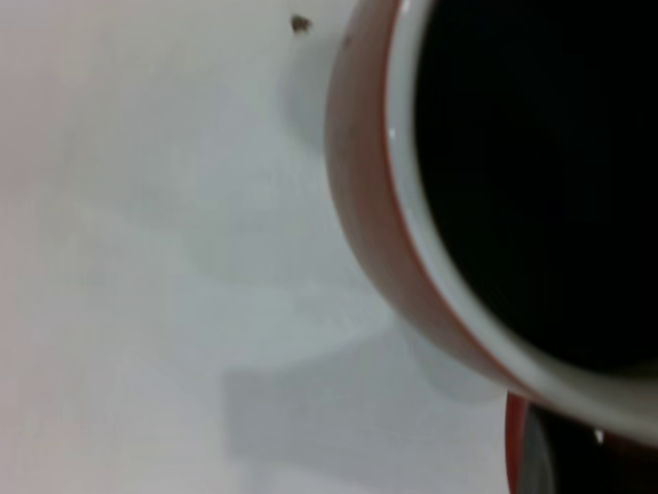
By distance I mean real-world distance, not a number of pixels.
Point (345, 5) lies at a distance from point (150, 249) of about 3 inches.
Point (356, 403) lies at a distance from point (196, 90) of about 3 inches.
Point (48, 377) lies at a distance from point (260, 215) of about 3 inches.
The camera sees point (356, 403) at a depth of 7 inches.
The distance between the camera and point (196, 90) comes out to 7 inches.
